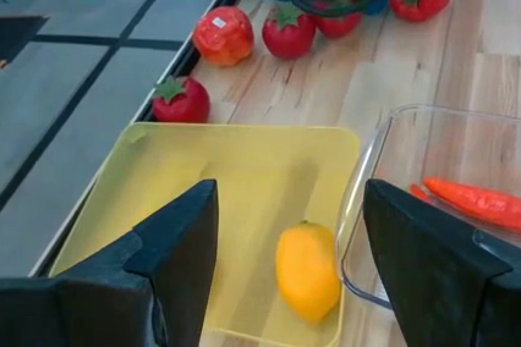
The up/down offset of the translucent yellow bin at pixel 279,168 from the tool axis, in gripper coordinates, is 13cm down.
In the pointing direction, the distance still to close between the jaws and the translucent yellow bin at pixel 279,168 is 29cm.
